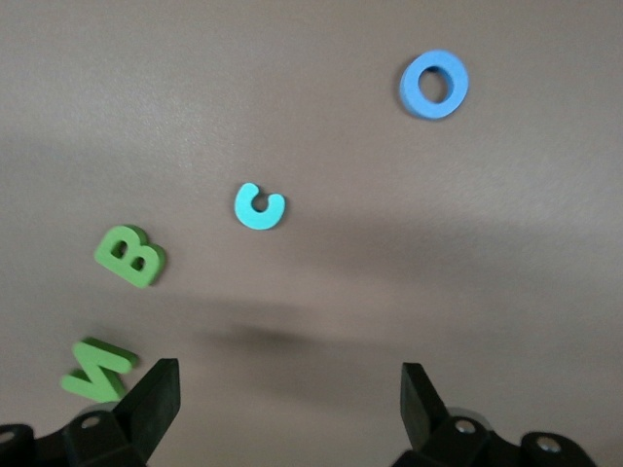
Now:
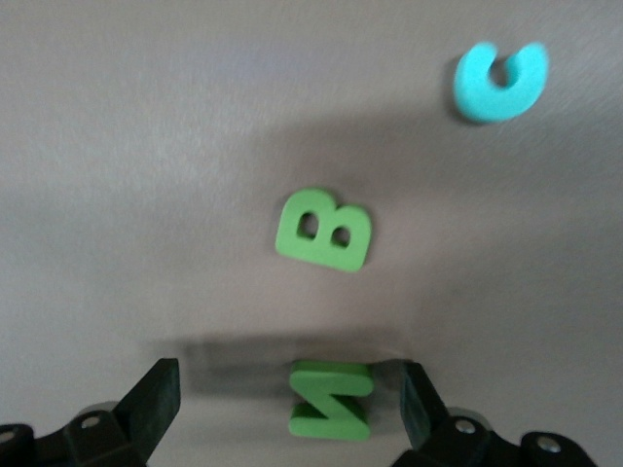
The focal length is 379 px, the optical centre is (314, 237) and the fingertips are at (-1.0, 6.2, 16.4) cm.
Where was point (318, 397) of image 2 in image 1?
[89, 365]
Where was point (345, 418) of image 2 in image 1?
[104, 386]
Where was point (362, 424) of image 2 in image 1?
[114, 393]
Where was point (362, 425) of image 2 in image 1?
[114, 394]
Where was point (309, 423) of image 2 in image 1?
[79, 383]
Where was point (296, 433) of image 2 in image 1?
[66, 388]
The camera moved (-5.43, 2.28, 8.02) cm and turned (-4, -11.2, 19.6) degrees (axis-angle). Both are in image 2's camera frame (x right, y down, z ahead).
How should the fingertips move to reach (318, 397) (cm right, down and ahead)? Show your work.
Match in image 1: (89, 365)
Lens distortion: small
Without the rotation = (89, 365) rotated by (4, 11.2, -19.6) degrees = (227, 377)
Shift in x = 227 - 318 = -91 px
Pixels from centre = 227 - 314 = -87 px
Depth = (focal length * move right - pixels from centre * move ahead) / shift = (379 * (-5.43) - (-87) * 8.02) / (-91) = (-2057.97 - (-697.74)) / (-91) = -1360.23 / (-91) = 14.9 cm
Right of the camera = (x - centre x) * depth / focal length = (318 - 314) * 14.9 / 379 = 0.2 cm
Down from the camera = (y - centre y) * depth / focal length = (397 - 237) * 14.9 / 379 = 6.3 cm
Offset = (right, down, depth) - fingertips = (0.2, 6.3, 14.9) - (-1.0, 6.2, 16.4) = (1.2, 0.1, -1.5) cm
Between the fingers? yes
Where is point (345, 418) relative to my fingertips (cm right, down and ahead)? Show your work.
Match in image 1: (104, 386)
Lens distortion: small
Without the rotation = (104, 386) rotated by (4, 11.2, -19.6) degrees = (246, 391)
Shift in x = 246 - 345 = -99 px
Pixels from centre = 246 - 314 = -68 px
Depth = (focal length * move right - pixels from centre * move ahead) / shift = (379 * (-5.43) - (-68) * 8.02) / (-99) = (-2057.97 - (-545.36)) / (-99) = -1512.61 / (-99) = 15.3 cm
Right of the camera = (x - centre x) * depth / focal length = (345 - 314) * 15.3 / 379 = 1.3 cm
Down from the camera = (y - centre y) * depth / focal length = (418 - 237) * 15.3 / 379 = 7.3 cm
Offset = (right, down, depth) - fingertips = (1.3, 7.3, 15.3) - (-1.0, 6.2, 16.4) = (2.3, 1.1, -1.1) cm
Between the fingers? maybe
